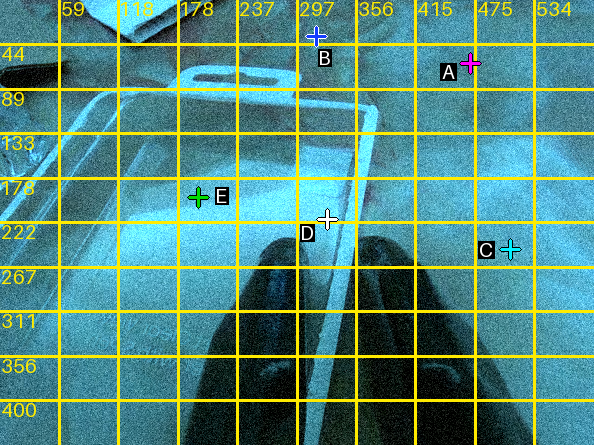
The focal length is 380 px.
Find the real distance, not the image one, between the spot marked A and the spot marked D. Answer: 99 millimeters.
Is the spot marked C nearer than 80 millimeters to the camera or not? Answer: No.
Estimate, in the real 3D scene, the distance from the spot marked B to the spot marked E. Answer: 106 millimeters.
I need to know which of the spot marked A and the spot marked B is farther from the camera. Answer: The spot marked B.
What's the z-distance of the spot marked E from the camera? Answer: 135 millimeters.
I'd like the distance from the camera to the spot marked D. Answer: 124 millimeters.
